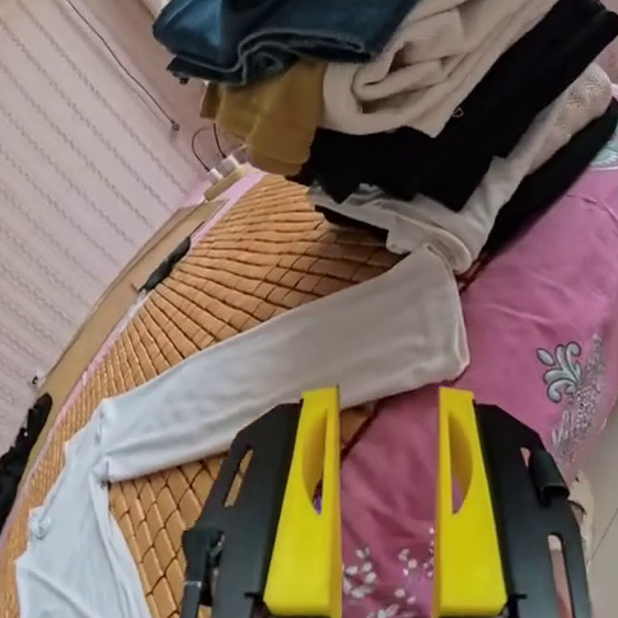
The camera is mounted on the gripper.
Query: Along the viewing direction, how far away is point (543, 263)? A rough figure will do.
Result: 0.24 m
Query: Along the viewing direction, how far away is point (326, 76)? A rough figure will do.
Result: 0.18 m
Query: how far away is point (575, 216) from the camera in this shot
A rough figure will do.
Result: 0.25 m
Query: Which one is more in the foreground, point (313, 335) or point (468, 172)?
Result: Point (468, 172)
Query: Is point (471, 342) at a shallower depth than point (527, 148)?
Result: Yes
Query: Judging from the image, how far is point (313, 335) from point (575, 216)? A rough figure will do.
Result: 0.26 m
